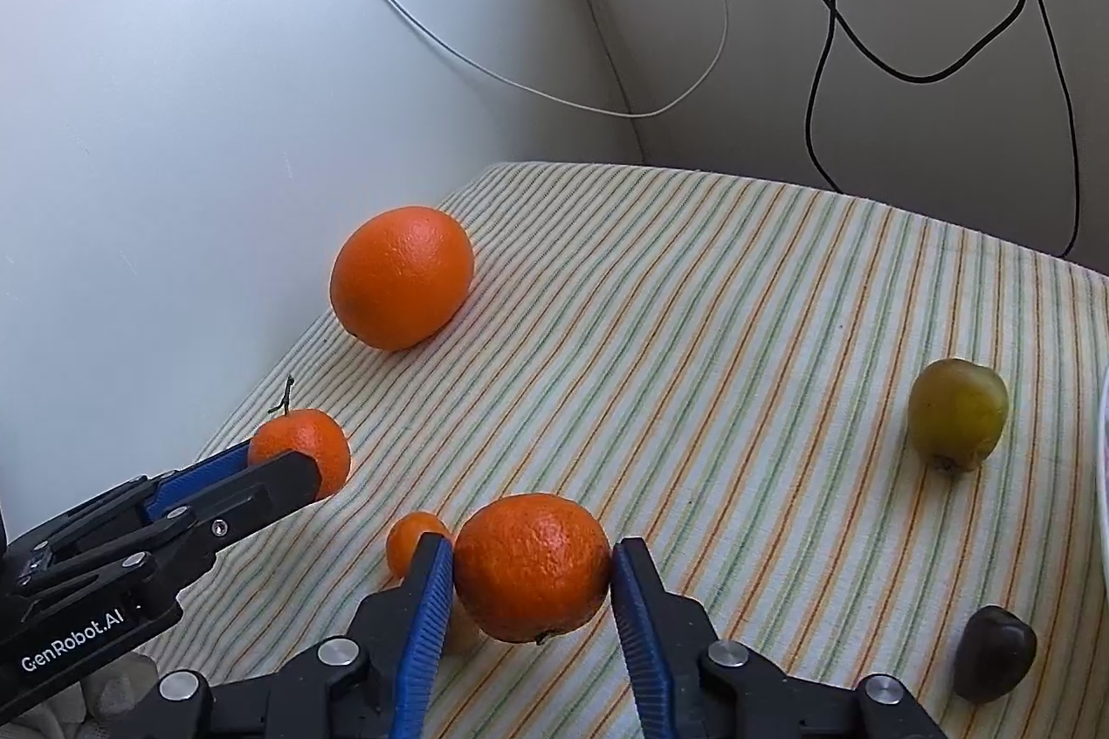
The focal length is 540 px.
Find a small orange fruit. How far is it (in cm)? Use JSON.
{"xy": [402, 274], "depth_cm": 23.0}
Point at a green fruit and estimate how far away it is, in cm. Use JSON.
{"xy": [956, 420], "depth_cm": 11.1}
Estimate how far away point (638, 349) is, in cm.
20.2
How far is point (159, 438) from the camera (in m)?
0.27
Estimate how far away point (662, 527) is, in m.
0.15
